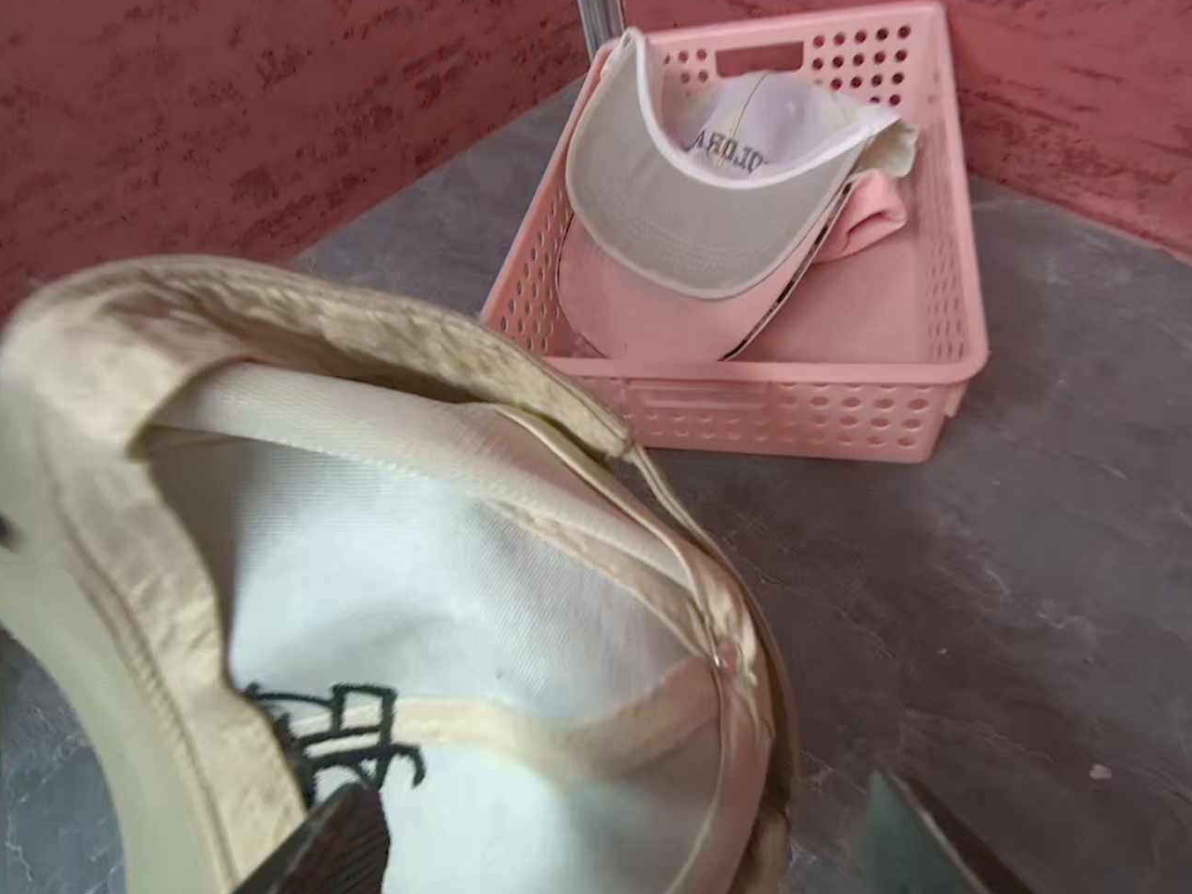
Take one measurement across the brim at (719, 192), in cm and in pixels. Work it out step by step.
Actual span ≈ 17.1 cm
Edges: (575, 128), (807, 231)
Span in the image = sqrt((807 - 575)^2 + (231 - 128)^2) = 254 px
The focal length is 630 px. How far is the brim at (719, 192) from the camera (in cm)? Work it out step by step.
Depth = focal length * actual span / span in the image = 630 * 17.1 / 254 = 42.4 cm
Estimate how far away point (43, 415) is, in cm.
11.6
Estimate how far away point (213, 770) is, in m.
0.160
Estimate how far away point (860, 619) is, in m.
0.302
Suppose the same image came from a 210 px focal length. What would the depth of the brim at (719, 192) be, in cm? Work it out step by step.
Depth = focal length * actual span / span in the image = 210 * 17.1 / 254 = 14.1 cm
